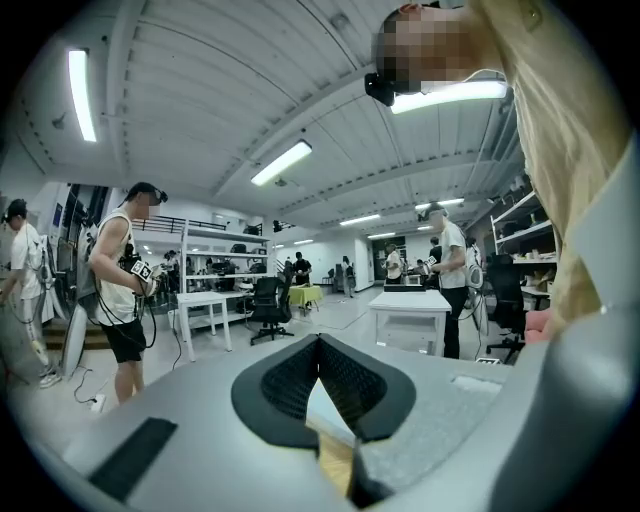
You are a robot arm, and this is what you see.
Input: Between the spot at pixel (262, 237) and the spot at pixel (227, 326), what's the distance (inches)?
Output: Roughly 87.5 in in a straight line.
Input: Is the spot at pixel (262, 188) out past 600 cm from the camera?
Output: No
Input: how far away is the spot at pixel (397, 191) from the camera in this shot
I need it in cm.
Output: It's roughly 352.3 cm from the lens.
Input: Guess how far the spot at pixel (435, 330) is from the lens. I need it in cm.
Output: Around 95.7 cm.
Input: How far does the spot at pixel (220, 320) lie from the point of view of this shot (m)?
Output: About 2.564 m.
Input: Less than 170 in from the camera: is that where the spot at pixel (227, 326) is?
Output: Yes
